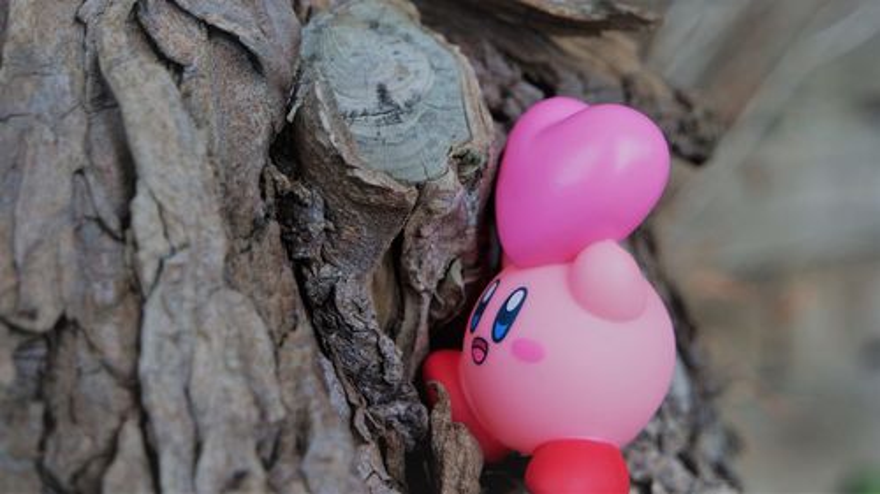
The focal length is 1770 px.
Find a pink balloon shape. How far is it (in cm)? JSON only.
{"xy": [576, 178], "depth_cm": 26.9}
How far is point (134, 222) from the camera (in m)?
0.23
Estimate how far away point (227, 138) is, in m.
0.25
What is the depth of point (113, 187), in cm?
23.9
